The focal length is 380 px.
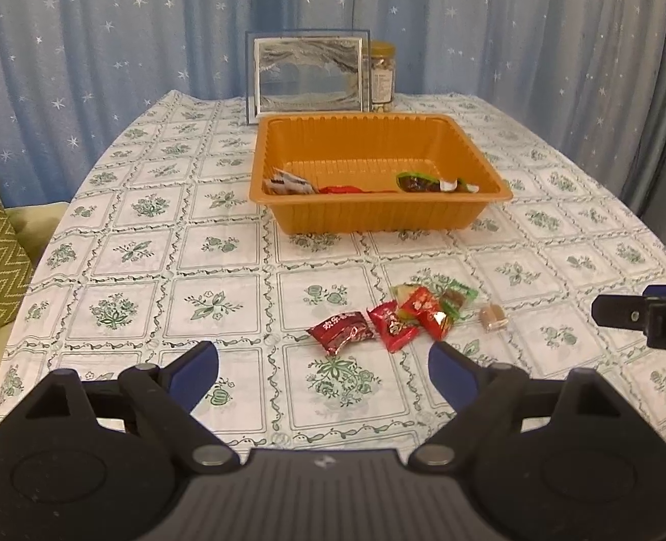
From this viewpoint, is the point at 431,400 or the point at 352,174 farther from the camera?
the point at 352,174

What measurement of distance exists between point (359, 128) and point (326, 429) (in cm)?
39.5

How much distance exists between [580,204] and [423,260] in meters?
0.304

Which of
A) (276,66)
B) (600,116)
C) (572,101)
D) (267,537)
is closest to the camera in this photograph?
(267,537)

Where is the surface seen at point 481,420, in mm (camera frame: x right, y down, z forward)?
(31, 32, 71)

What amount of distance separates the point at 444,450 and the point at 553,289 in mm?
349

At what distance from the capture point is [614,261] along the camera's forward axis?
0.376 m

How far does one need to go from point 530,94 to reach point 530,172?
626 millimetres

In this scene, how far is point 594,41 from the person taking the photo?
80.7 centimetres

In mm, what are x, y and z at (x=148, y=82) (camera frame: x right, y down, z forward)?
(-427, -434, 729)

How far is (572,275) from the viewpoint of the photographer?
0.361m

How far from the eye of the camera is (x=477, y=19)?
71.9 cm

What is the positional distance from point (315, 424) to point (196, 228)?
0.260 m

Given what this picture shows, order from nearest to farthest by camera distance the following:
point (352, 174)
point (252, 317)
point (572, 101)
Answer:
point (252, 317) → point (352, 174) → point (572, 101)

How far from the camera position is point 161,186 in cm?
46.2

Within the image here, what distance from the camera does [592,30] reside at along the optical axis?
770 mm

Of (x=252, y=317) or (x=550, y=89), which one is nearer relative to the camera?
(x=252, y=317)

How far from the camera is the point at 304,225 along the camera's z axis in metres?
0.386

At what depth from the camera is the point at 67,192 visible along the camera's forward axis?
86.8 cm

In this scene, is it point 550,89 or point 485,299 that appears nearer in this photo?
point 485,299

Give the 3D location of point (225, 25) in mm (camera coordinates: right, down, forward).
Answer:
(-236, -538, 686)

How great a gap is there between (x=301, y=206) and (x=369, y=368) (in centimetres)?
16.7

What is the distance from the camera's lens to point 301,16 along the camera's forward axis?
67.3cm
